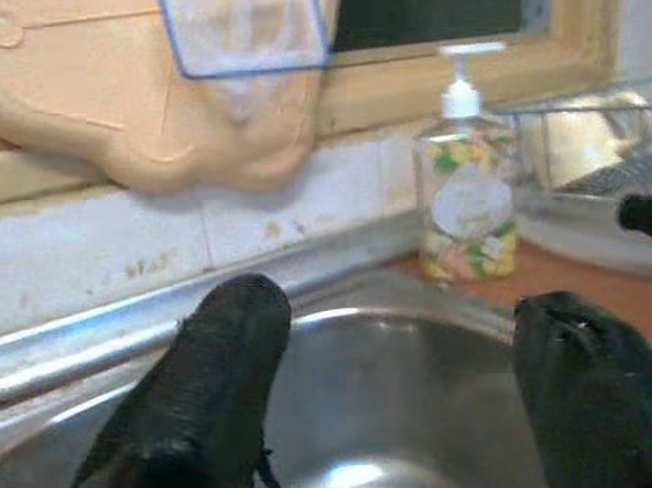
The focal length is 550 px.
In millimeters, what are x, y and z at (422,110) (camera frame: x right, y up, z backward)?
(94, 129, -530)

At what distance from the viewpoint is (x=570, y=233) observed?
0.453 meters

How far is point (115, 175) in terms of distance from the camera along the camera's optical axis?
0.385 m

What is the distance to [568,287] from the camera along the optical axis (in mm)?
399

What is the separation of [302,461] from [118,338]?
0.524 ft

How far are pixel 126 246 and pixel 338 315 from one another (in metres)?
0.162

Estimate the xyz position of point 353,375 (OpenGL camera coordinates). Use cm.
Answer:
(2.1, -9.8, -39.9)

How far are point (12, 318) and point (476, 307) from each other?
0.316m

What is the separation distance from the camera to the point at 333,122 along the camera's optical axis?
0.483 meters

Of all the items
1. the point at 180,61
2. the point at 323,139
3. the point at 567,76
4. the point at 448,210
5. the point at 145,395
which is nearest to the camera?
the point at 145,395

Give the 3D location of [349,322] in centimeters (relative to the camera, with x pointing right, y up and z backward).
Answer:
(1.8, -5.8, -39.3)

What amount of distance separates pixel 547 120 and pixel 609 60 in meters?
0.256

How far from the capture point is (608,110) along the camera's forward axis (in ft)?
1.584

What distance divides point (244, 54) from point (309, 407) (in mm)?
252

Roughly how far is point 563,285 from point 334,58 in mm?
296

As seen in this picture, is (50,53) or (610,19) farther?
(610,19)

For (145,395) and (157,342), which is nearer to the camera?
(145,395)

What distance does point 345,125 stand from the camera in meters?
0.490

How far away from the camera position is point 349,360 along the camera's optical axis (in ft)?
1.300

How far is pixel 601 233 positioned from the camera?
434 mm

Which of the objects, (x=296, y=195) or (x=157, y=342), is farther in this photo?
(x=296, y=195)

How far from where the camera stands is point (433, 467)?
404 millimetres

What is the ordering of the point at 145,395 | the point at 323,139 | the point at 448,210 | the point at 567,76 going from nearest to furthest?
the point at 145,395
the point at 448,210
the point at 323,139
the point at 567,76
